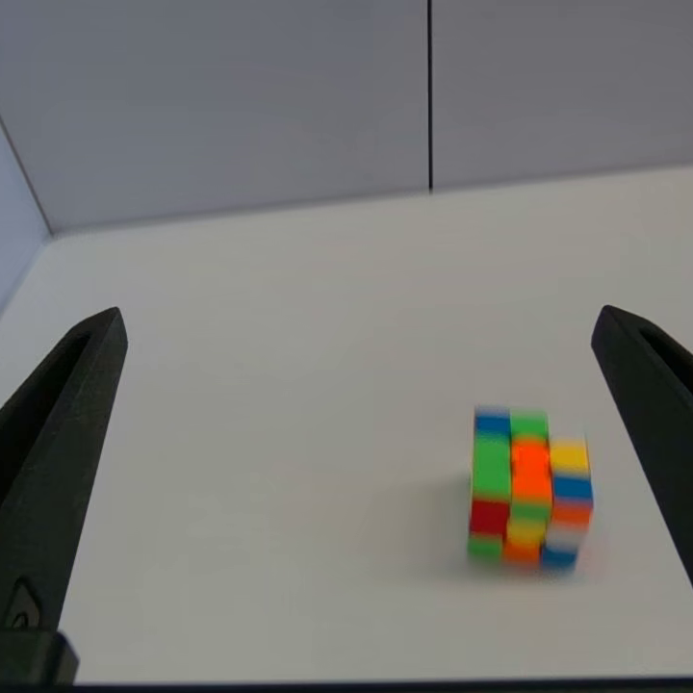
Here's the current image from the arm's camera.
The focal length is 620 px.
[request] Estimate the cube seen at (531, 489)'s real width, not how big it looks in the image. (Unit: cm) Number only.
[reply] 5
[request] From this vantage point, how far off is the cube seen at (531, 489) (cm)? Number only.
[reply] 29
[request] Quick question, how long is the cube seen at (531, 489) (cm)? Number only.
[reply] 8
